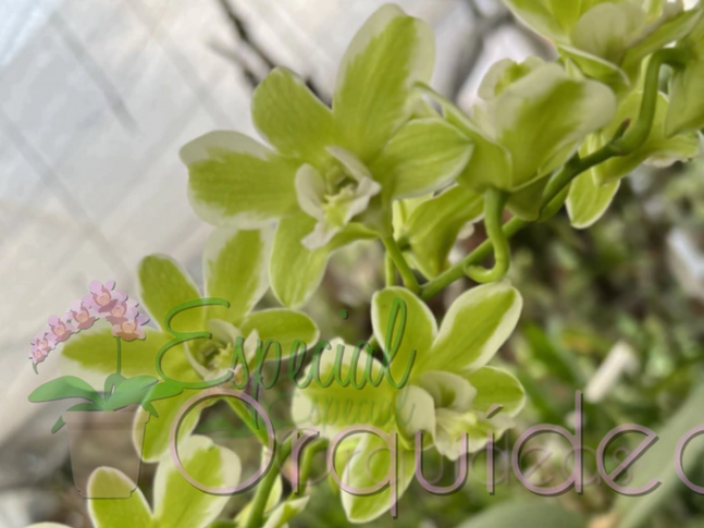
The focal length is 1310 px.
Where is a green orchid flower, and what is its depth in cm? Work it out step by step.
Location: (331, 154)
Edge pixels: (220, 225), (433, 61)
Size in the image = √((433 - 220)² + (225 - 61)²) = 269 px
Real size ≈ 5.7 cm
Depth = focal length · real size / size in the image = 1310 · 5.7 / 269 = 27.8 cm
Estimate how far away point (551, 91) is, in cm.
26.5
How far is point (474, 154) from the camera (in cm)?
27.4
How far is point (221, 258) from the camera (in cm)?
28.6
